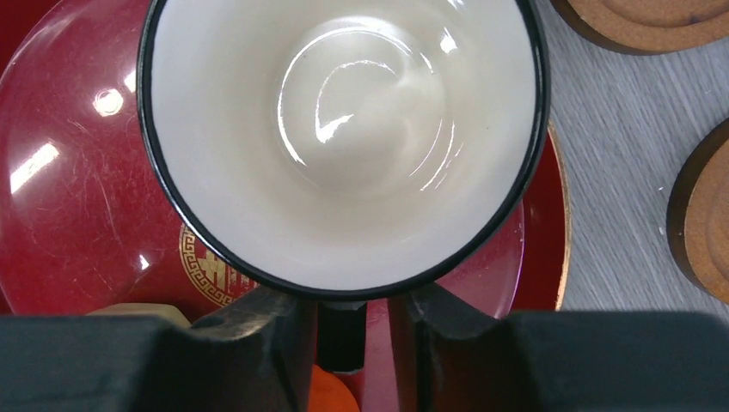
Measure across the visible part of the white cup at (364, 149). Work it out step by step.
True span ≈ 8.2 cm
Edge pixels: (148, 149), (541, 149)
Span in the image = 541 − 148 = 393 px
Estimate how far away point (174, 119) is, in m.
0.080
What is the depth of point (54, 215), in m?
0.190
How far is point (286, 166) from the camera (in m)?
0.095
